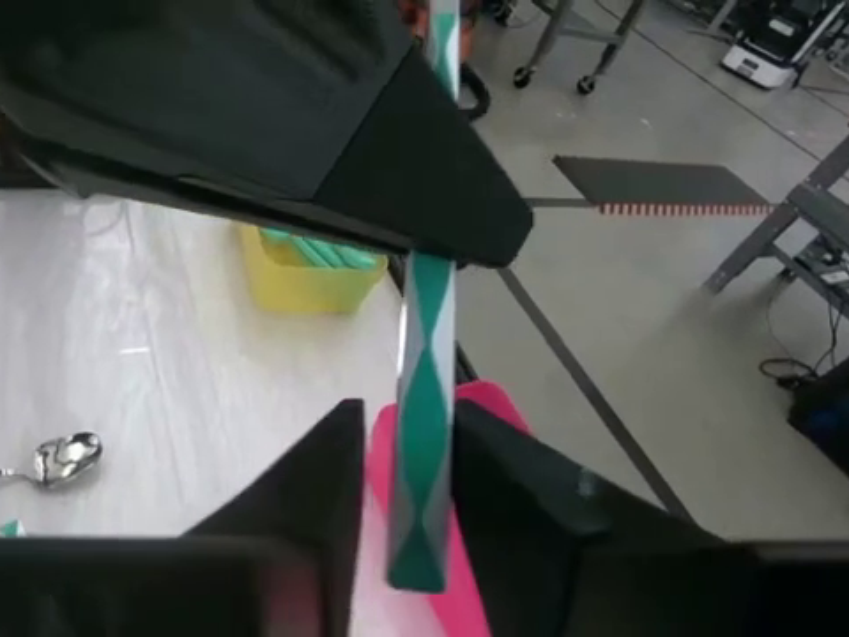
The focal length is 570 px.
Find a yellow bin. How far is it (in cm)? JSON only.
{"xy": [296, 289], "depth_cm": 54.6}
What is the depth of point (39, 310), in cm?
49.6
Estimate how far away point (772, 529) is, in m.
1.708
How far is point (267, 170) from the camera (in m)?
0.077
